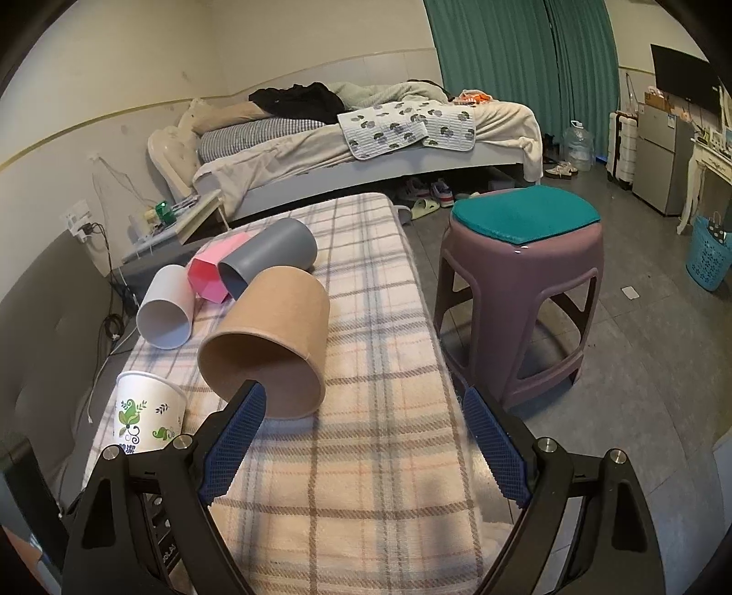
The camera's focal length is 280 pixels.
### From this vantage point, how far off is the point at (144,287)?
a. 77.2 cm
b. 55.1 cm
a

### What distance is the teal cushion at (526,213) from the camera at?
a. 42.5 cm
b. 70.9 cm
a

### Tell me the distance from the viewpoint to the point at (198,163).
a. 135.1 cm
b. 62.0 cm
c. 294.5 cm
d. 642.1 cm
a

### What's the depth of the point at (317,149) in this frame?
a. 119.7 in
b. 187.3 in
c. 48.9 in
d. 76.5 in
c

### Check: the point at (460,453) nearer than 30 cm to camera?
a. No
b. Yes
b

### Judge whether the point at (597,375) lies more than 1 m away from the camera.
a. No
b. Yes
a

